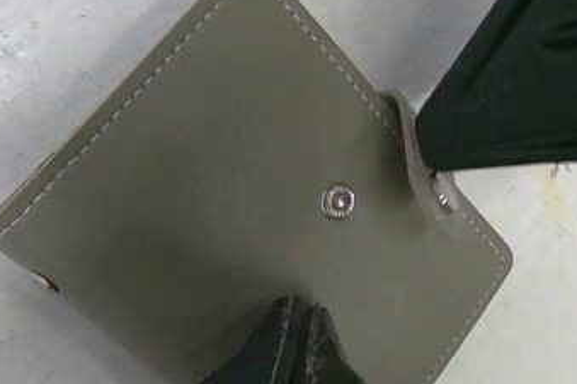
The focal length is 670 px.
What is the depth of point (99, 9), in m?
0.140
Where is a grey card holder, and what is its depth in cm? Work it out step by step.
Pixel: (237, 182)
Edges: (150, 367), (394, 111)
Apparent size = √((394 - 150)² + (367 - 111)²) = 354 px
Physical size ≈ 7.9 cm
Distance = focal length · physical size / apparent size = 670 · 7.9 / 354 = 15.0 cm
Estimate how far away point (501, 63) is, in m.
0.122
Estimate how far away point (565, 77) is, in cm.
11.8
